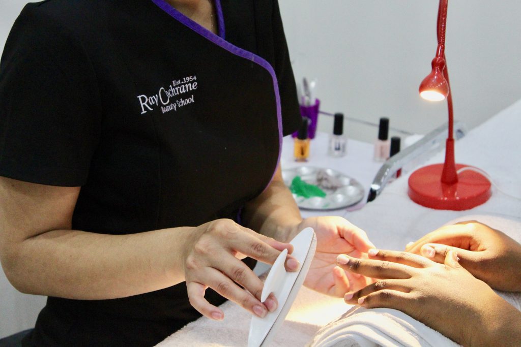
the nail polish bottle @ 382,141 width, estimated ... 2 cm.
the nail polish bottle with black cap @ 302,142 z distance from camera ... 141 cm.
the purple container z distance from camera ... 145 cm.
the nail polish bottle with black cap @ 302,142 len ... 7 cm.
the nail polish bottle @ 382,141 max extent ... 7 cm.
